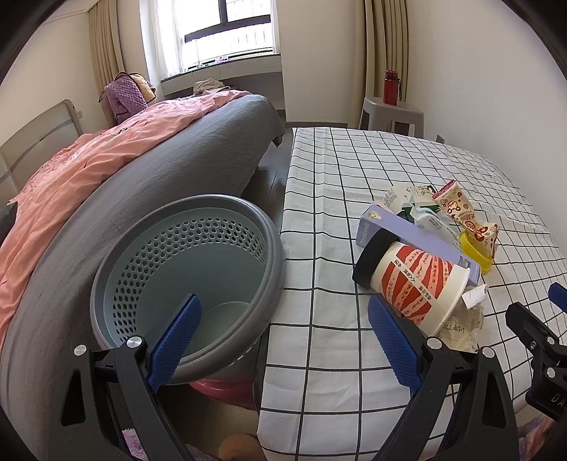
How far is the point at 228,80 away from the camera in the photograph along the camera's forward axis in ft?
6.149

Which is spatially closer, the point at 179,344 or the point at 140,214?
the point at 179,344

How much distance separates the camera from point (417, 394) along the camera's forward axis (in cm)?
4.3

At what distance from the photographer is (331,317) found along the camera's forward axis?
0.189 metres

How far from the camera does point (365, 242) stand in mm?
236

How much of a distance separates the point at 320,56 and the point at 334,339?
203.1 cm

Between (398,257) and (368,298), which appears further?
(368,298)

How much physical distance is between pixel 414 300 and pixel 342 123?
2.035 metres

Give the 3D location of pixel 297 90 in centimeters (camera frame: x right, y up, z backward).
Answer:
(12.0, 136.0, -161.2)

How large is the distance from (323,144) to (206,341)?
0.486 metres

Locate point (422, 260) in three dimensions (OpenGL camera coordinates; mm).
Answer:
(117, -16, -157)

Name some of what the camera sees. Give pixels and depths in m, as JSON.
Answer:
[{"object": "grey perforated bin", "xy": [184, 262], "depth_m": 0.369}]

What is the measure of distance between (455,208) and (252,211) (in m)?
0.285

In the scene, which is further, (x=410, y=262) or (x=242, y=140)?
(x=242, y=140)

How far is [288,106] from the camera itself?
1748 millimetres

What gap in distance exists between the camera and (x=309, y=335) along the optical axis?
0.581 ft

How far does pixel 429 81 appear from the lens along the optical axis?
2.939ft

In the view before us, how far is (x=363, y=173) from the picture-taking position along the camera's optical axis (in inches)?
14.55
